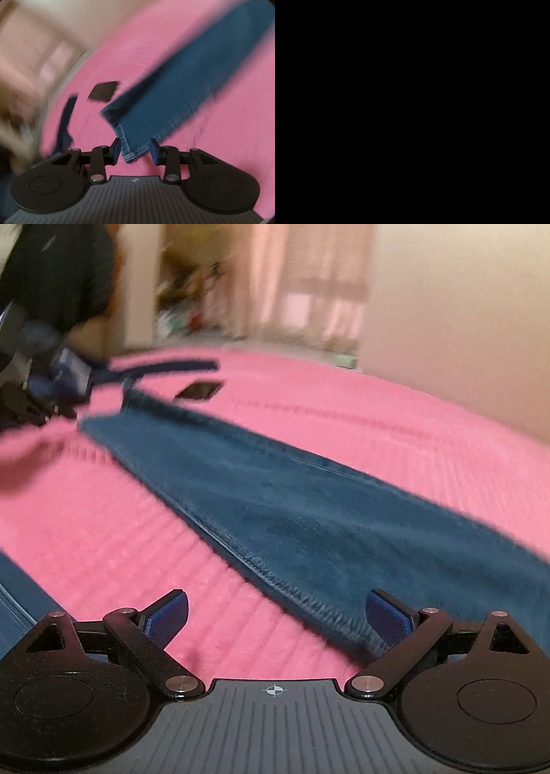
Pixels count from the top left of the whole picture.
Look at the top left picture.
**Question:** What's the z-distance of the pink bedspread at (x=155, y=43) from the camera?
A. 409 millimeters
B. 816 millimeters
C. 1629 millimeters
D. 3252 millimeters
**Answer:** A

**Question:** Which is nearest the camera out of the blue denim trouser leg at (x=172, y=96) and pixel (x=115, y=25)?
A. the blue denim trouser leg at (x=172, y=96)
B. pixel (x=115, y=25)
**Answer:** A

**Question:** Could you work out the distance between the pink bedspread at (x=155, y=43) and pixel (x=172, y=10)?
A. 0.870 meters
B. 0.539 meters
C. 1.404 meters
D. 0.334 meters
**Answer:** D

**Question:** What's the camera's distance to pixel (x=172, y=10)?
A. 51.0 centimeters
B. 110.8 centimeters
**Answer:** A

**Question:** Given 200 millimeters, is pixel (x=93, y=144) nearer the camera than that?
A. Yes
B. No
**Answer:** B

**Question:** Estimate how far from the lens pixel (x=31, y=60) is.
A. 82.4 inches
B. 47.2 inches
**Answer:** B

